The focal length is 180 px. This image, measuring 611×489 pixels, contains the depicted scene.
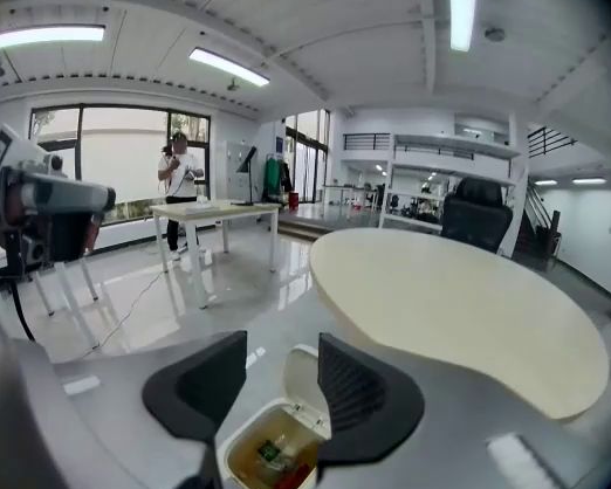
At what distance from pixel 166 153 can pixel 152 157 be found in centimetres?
153.6

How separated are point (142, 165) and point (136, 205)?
74.6 cm

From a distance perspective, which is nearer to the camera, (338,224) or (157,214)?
(157,214)

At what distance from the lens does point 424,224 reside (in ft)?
7.106

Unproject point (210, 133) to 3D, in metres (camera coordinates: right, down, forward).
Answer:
(-2.007, -2.422, 3.082)

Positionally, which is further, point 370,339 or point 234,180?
point 234,180

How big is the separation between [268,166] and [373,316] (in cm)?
463.7

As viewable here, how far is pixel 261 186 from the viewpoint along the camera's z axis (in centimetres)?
445.0

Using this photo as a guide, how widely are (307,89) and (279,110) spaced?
3.117 ft

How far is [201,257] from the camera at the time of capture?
2.033 m

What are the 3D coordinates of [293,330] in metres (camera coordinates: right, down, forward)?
(-0.075, 0.586, 1.115)

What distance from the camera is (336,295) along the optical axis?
11.58 inches

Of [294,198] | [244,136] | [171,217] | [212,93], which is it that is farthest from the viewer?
[294,198]

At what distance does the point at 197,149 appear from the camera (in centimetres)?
298.6

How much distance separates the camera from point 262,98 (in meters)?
2.970

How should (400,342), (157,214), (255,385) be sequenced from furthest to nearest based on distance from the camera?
(157,214) > (255,385) > (400,342)

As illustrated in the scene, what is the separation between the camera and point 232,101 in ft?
9.537

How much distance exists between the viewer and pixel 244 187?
3558 millimetres

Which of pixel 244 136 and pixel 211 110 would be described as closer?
pixel 211 110

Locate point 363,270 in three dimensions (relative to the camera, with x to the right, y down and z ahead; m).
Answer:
(0.137, 0.062, 0.405)

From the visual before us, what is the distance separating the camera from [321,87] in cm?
252.8

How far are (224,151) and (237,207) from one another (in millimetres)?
2425

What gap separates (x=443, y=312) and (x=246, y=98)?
435.3 cm
